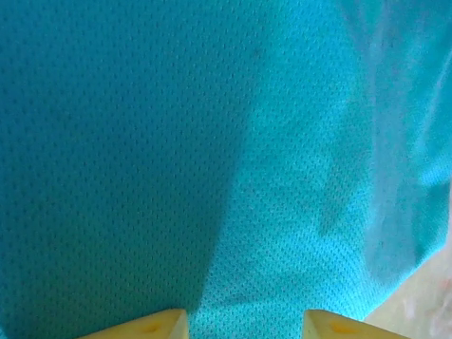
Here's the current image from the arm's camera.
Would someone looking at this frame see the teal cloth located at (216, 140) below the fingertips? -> Nope.
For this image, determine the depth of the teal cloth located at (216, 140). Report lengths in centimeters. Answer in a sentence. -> The depth of the teal cloth is 8.8 cm.
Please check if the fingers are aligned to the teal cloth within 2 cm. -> nope
